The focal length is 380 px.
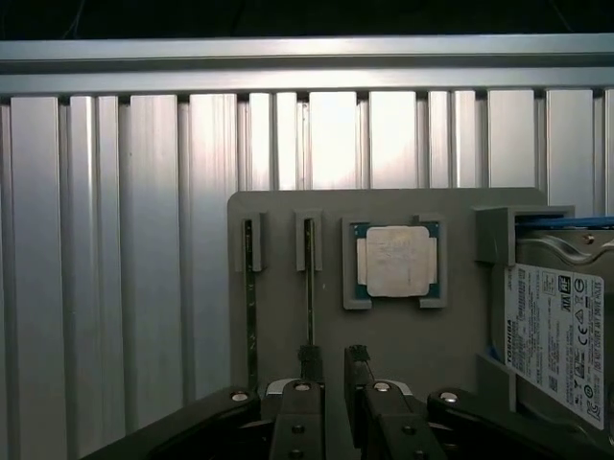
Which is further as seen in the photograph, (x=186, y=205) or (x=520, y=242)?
(x=186, y=205)

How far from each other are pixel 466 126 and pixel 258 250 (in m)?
0.161

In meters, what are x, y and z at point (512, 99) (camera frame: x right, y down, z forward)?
(0.139, -0.091, 0.251)

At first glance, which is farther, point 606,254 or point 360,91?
point 360,91

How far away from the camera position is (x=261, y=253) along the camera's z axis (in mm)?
228

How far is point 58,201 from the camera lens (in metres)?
0.250

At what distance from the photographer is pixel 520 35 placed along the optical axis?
24.6cm

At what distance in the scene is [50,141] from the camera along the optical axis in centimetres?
25.0

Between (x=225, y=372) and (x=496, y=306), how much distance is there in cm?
17.7

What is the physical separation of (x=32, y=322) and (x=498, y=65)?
35.7 centimetres

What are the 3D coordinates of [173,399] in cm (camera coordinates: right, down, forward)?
(-8.9, 11.0, 25.0)

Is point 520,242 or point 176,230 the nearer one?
point 520,242

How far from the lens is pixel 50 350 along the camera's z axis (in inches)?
9.82

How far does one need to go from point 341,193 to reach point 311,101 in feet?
0.214

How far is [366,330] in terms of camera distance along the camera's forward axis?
242mm

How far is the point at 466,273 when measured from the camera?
24.3cm

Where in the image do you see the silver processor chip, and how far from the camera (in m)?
[396,261], 0.229 m

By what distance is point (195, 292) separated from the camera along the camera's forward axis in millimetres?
249
